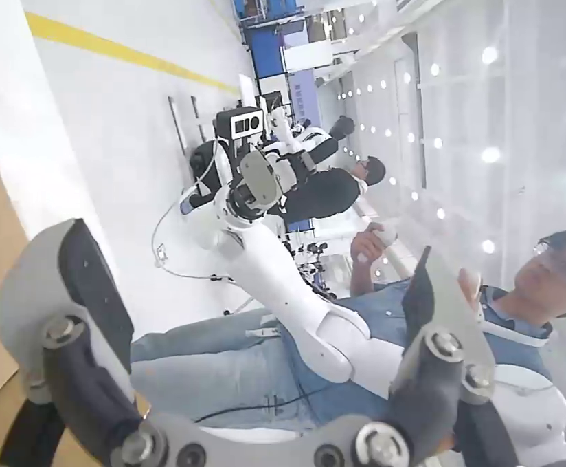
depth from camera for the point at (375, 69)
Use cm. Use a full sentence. From the viewpoint of this photo, the point at (375, 69) is 685.9 centimetres away.
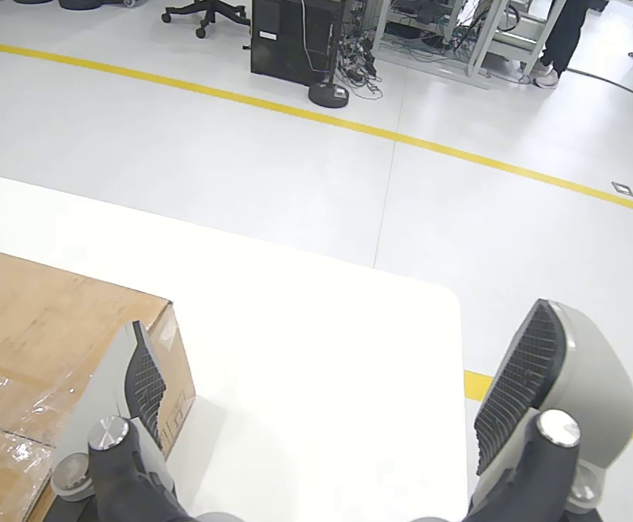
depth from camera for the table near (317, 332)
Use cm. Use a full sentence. From the viewpoint of this photo, the table near (317, 332) is 45.3 centimetres away.
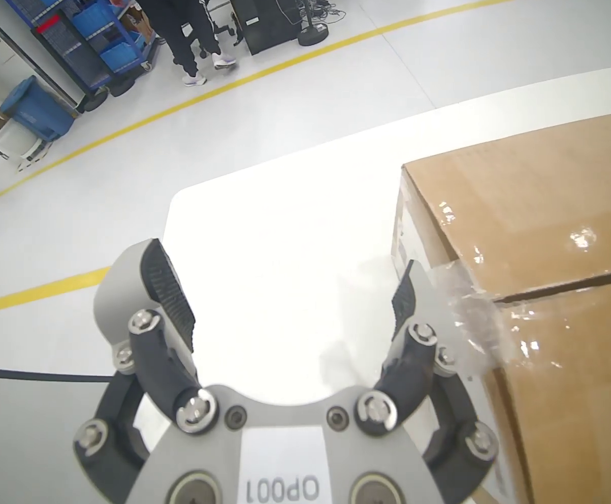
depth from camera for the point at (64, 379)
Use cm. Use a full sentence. From the viewpoint of this photo, the point at (64, 379) is 43.6 centimetres away.
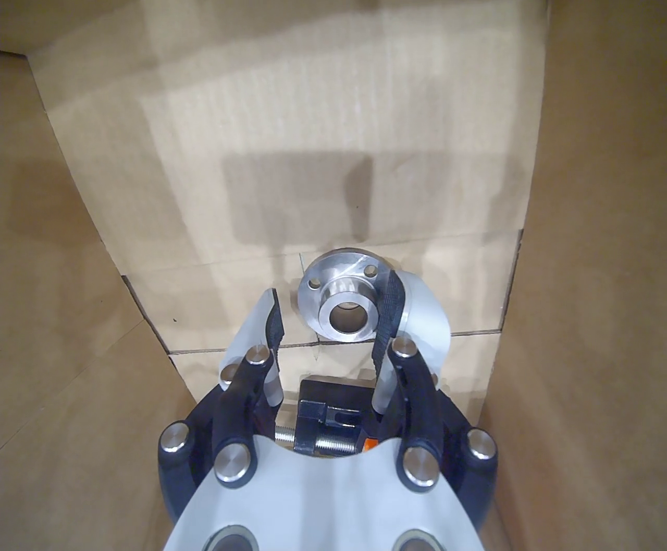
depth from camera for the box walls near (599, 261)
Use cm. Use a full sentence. From the viewpoint of this photo, the box walls near (599, 261) is 7.7 centimetres away.
